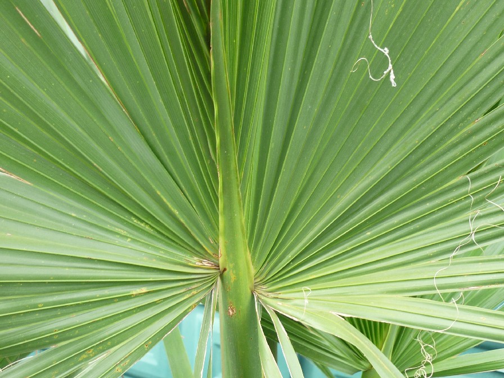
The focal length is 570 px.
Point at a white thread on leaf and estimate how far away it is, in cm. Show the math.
Pixel: (305, 298)
Edge pixels: (302, 318), (307, 286)
Span in pixels = √((307 - 302)² + (318 - 286)²) = 32 px
Real span ≈ 4.0 cm
Distance = focal length × real span / span in pixels = 570 × 4.0 / 32 = 71.2 cm
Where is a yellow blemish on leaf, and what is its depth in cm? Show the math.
Pixel: (28, 22)
Edge pixels: (16, 7), (41, 37)
Span in pixels = √((41 - 16)² + (37 - 7)²) = 39 px
Real span ≈ 4.1 cm
Distance = focal length × real span / span in pixels = 570 × 4.1 / 39 = 59.9 cm
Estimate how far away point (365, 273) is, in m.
0.72
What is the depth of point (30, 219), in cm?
67.5
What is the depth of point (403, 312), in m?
0.66
